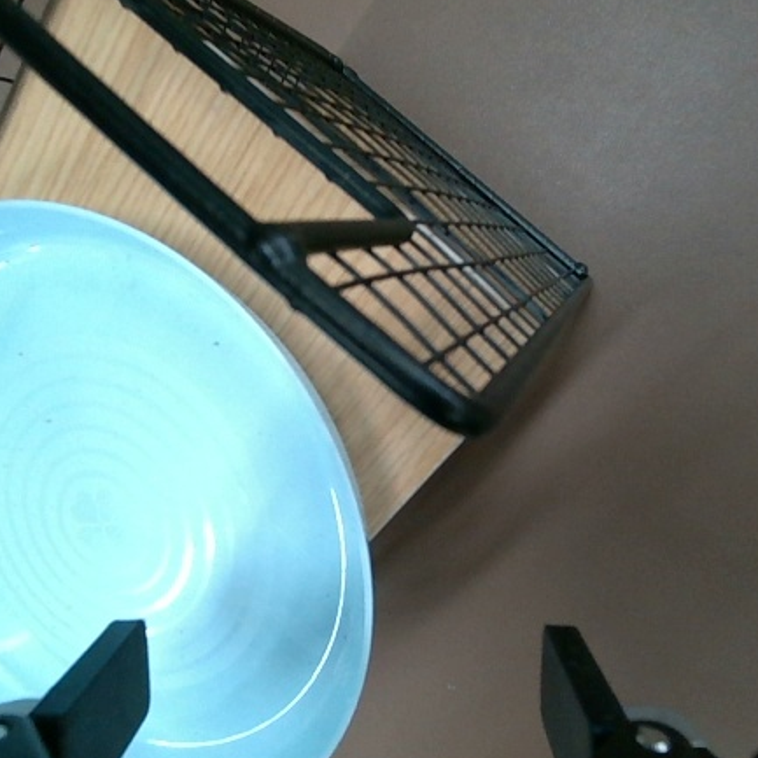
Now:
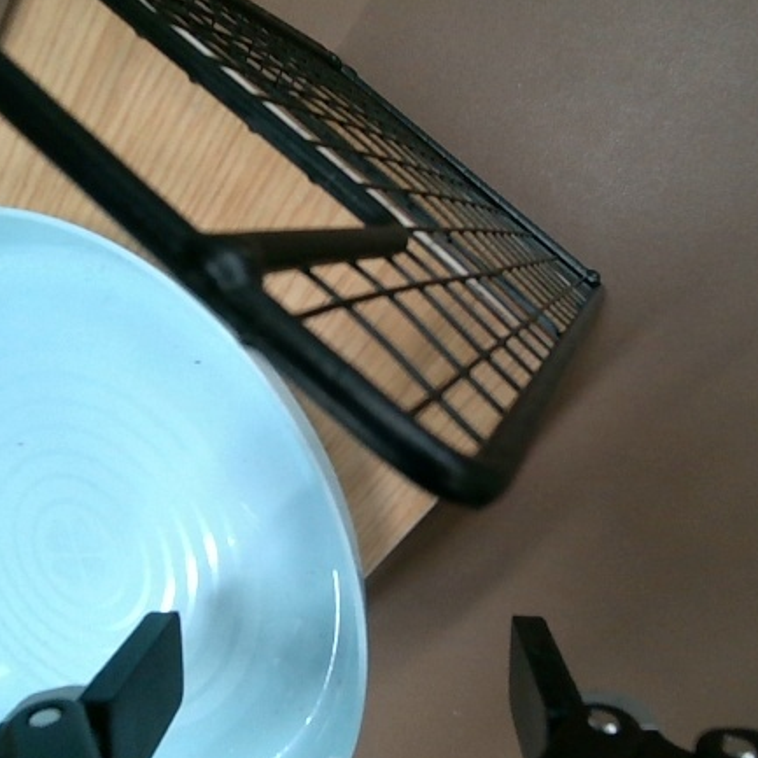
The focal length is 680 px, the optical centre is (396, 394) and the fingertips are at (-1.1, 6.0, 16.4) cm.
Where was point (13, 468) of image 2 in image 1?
[41, 443]
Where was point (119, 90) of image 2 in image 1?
[146, 94]
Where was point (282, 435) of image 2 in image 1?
[296, 408]
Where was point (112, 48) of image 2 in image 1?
[140, 56]
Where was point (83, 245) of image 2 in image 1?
[110, 235]
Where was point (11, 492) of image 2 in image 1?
[42, 465]
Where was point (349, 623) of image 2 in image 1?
[358, 578]
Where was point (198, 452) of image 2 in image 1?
[216, 427]
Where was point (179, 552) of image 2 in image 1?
[197, 519]
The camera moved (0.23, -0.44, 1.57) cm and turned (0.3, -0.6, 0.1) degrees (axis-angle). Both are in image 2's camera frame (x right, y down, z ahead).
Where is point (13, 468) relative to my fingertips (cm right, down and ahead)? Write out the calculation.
In image 1: (41, 443)
Lens distortion: small
With the camera's turn undone = (41, 443) rotated by (-0.3, 0.6, -0.1) degrees = (50, 447)
Disparity in x = 50 − 13 = 37 px
Pixels from centre = 50 − 396 = -346 px
Depth = (focal length × move right − pixels from centre × move ahead) ÷ disparity = (680 × 0.23 − (-346) × 1.57) ÷ 37 = (156.4 − (-543.22)) ÷ 37 = 699.62 ÷ 37 = 18.9 cm
Right of the camera ≈ -10.8 cm
Down from the camera ≈ 2.1 cm
From the fingertips = (right, down, depth) − fingertips = (-10.8, 2.1, 18.9) − (-1.1, 6.0, 16.4) = (-9.7, -3.9, 2.5) cm
Would the fingertips close on that exact spot? no
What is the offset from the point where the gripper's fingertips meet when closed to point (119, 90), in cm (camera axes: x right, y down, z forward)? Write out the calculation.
In image 1: (146, 94)
Lens distortion: small
With the camera's turn undone = (146, 94) rotated by (-0.3, 0.6, -0.1) degrees = (154, 100)
Disparity in x = 154 − 119 = 35 px
Pixels from centre = 154 − 396 = -242 px
Depth = (focal length × move right − pixels from centre × move ahead) ÷ disparity = (680 × 0.23 − (-242) × 1.57) ÷ 35 = (156.4 − (-379.94)) ÷ 35 = 536.34 ÷ 35 = 15.3 cm
Right of the camera = (x − centre x) × depth ÷ focal length = (119 − 396) × 15.3 ÷ 680 = -6.2 cm
Down from the camera = (y − centre y) × depth ÷ focal length = (90 − 394) × 15.3 ÷ 680 = -6.8 cm
From the fingertips = (right, down, depth) − fingertips = (-6.2, -6.8, 15.3) − (-1.1, 6.0, 16.4) = (-5.1, -12.8, -1.1) cm
Would the fingertips close on that exact spot? no
